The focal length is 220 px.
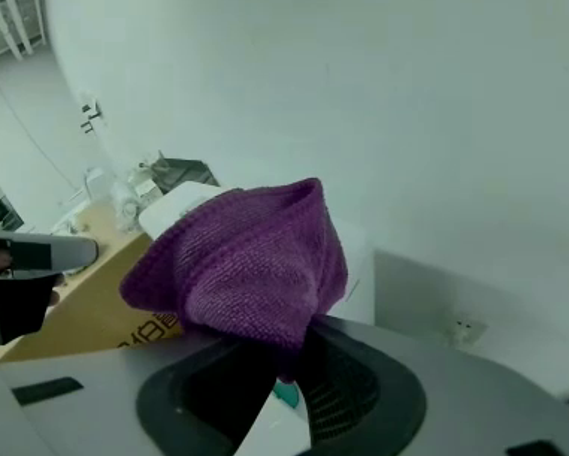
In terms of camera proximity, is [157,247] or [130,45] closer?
[157,247]

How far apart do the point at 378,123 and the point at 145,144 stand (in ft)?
3.081

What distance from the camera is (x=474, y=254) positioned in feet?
0.780

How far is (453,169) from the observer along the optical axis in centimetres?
19.5

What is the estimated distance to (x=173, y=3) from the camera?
0.257 m

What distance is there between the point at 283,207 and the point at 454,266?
11.55 inches

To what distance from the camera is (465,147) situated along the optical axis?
6.81 inches

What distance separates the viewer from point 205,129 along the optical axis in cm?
44.9

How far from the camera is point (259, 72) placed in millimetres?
267

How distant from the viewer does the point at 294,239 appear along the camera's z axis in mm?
102

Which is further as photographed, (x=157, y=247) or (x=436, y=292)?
(x=436, y=292)

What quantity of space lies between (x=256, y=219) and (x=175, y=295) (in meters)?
0.053

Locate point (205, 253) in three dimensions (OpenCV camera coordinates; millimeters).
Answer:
(-34, 11, 95)

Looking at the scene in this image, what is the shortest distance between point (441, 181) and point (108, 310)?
67.0 centimetres

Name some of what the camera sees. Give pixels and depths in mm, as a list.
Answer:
- purple cloth [250,259]: 93 mm

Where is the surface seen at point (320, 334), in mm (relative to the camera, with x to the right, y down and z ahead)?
(14, 42, 86)

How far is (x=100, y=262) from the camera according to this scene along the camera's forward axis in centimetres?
43.1

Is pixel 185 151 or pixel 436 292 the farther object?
pixel 185 151
